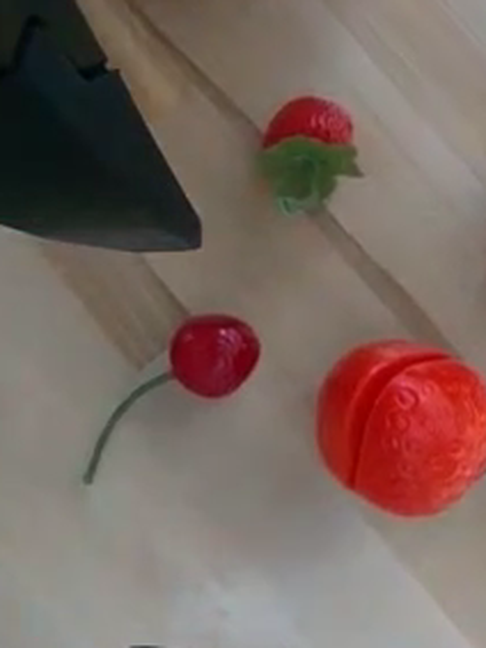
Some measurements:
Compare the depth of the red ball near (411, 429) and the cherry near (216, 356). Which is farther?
cherry

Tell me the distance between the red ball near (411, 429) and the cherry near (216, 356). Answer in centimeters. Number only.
5.5

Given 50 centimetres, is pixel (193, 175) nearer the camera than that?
yep

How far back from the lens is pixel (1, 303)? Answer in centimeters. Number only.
22.1

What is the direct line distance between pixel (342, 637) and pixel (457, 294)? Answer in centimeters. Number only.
10.3

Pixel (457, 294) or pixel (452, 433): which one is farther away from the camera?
pixel (457, 294)

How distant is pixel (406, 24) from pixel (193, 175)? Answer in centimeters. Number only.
7.5

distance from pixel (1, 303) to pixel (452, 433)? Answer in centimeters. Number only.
13.3

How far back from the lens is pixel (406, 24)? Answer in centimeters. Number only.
21.7

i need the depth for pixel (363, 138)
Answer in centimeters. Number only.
21.6

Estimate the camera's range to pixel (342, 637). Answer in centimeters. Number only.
20.2

